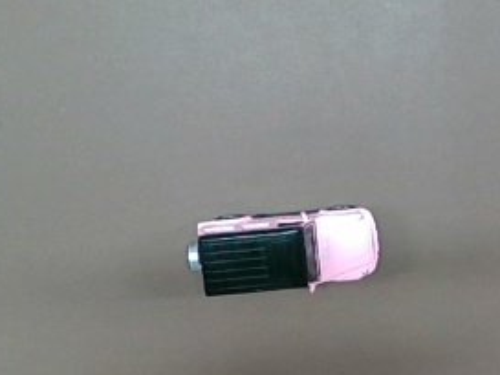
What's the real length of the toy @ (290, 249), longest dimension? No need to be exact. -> About 13cm.
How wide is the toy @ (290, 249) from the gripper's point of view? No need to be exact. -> About 5cm.
